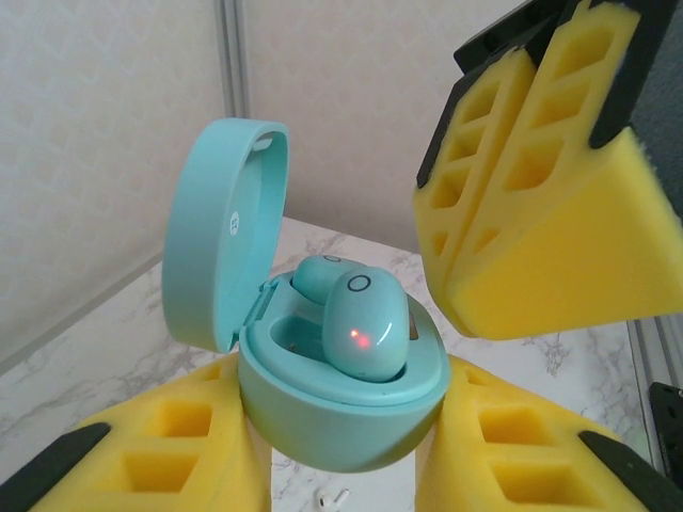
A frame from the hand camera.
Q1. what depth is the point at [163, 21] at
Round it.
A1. 24 inches

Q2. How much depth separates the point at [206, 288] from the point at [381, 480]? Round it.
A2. 14 inches

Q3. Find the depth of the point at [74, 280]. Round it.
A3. 23 inches

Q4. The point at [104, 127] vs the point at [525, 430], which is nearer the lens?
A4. the point at [525, 430]

